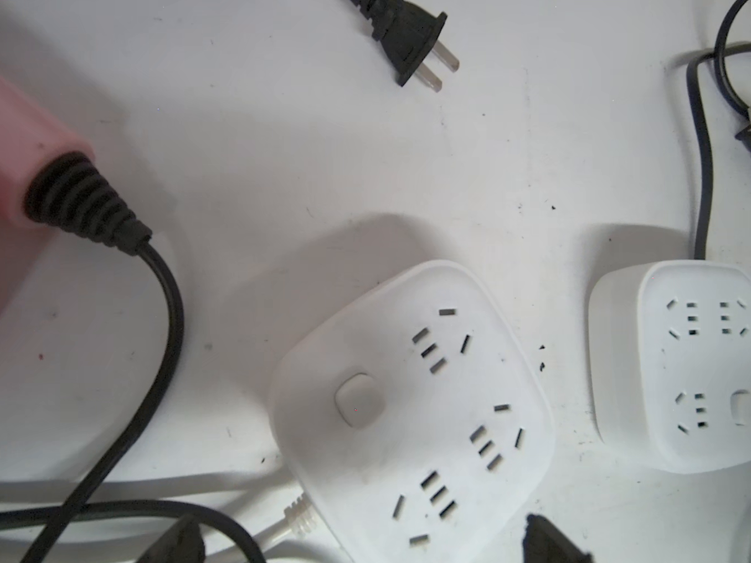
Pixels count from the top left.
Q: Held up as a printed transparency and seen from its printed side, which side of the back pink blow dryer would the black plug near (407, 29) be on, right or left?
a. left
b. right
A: b.
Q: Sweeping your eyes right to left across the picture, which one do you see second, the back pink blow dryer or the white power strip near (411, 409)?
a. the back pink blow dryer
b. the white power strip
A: a.
